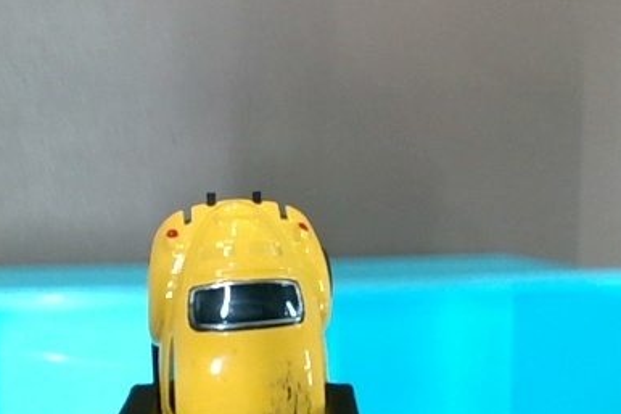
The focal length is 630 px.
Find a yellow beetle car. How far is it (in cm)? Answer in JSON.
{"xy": [240, 287], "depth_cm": 14.5}
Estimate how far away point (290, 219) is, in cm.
15.9
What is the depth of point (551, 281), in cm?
26.4
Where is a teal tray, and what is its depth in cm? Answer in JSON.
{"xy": [509, 364], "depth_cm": 36.9}
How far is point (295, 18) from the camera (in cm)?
33.7
